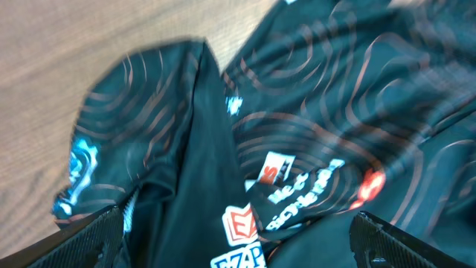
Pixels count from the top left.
From what the wrist cam shows, up or down to be dead-on the fabric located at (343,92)? Use a full sentence.
For the fingers to point right at the fabric, the wrist-cam view says move up.
Work out how far the fabric is from the camera's viewpoint. Report lengths in mm. Use a full sentence.
Seen from the camera, the fabric lies at a depth of 179 mm.
Does the fabric appear on the left or right relative to the tool tip? Use a full sentence.
To bring the tool in line with the fabric, nudge it right.
